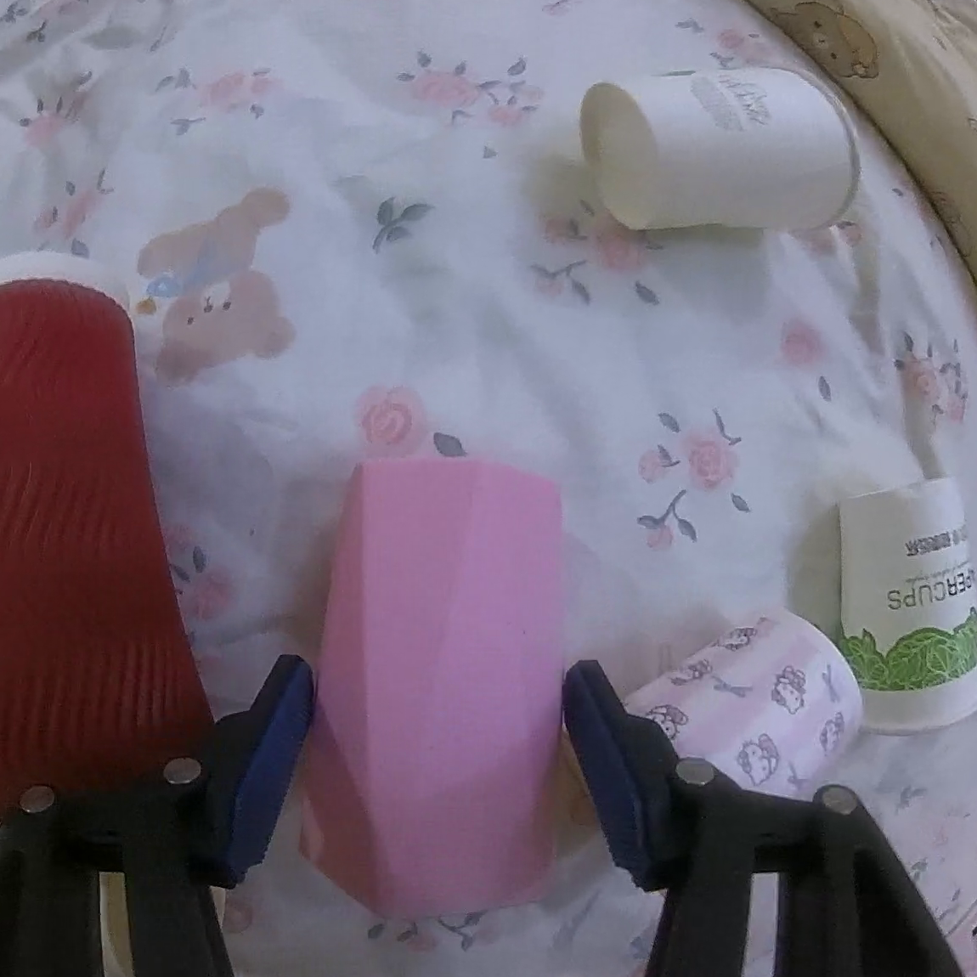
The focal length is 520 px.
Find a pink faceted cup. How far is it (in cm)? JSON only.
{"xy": [443, 680], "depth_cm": 9.7}
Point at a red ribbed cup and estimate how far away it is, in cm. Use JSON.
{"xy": [43, 569], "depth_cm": 8.1}
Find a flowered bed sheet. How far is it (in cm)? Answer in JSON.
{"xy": [451, 272], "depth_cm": 14.3}
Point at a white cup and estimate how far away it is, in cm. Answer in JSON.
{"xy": [723, 153], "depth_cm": 10.2}
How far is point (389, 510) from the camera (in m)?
0.104
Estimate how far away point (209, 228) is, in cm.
13.4
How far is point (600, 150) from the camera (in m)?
0.130
